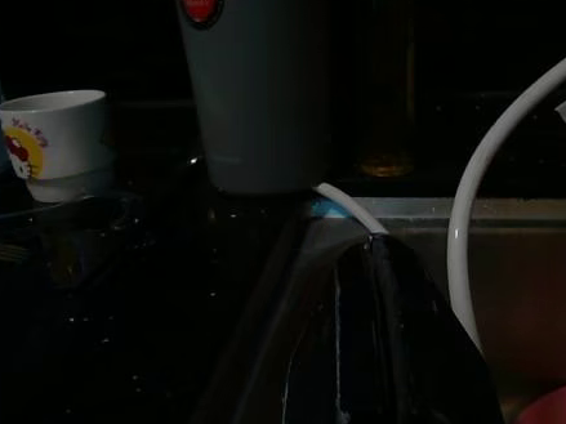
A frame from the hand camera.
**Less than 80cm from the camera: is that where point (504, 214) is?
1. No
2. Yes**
2. Yes

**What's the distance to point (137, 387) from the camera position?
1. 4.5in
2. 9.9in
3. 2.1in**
2. 9.9in

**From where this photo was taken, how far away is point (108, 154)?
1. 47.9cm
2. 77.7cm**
1. 47.9cm

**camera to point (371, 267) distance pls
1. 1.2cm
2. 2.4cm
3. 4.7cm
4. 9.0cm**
4. 9.0cm

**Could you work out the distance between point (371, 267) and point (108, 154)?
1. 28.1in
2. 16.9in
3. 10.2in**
2. 16.9in

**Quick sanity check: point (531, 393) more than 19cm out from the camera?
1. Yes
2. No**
1. Yes

